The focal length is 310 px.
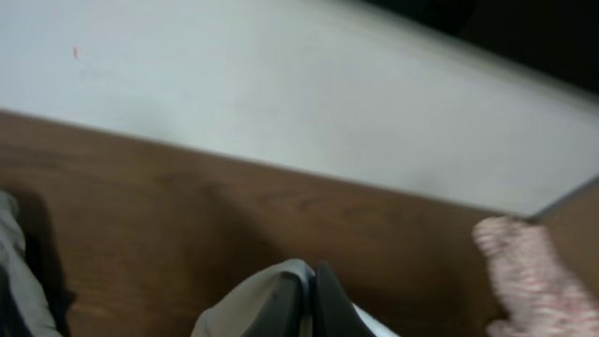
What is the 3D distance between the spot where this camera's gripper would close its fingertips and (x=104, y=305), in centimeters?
46.5

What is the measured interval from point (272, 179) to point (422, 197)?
0.442m

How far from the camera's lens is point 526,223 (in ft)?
3.142

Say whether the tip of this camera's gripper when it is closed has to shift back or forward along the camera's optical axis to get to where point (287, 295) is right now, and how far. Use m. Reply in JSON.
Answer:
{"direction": "back", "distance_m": 0.025}

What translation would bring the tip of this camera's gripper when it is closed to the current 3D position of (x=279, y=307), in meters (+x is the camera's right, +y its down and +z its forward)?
(-0.004, -0.004, -0.030)

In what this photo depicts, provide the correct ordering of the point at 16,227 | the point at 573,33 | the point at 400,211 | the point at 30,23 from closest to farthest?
the point at 16,227 → the point at 30,23 → the point at 573,33 → the point at 400,211

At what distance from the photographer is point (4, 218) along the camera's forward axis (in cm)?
37.0

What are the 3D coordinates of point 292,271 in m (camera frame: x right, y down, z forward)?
(-0.003, 0.028, 0.084)

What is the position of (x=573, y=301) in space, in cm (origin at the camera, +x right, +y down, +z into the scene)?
(65.0, 31.8, 72.1)

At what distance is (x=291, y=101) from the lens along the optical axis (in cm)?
59.6

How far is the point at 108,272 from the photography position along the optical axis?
1.504 feet

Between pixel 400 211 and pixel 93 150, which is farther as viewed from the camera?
pixel 400 211

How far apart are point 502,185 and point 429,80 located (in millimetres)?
470

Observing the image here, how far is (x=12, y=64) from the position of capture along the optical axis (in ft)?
1.656

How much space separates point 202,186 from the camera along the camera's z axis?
620 mm

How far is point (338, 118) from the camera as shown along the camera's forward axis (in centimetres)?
63.5

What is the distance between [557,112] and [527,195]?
324 millimetres

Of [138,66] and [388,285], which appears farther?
[388,285]

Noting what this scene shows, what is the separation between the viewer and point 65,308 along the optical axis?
0.410 meters

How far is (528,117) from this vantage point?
667mm

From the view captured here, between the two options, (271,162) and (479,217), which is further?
(479,217)

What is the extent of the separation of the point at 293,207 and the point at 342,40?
1.149ft

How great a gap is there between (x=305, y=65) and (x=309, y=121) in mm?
128

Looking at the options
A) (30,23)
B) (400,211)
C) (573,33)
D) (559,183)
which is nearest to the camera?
(30,23)

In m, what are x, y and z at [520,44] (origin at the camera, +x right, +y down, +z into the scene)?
(0.425, -0.242, 0.583)

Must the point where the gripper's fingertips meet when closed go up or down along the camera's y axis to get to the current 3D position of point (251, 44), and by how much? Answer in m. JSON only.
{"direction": "up", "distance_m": 0.242}

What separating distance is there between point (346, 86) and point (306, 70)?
86 mm
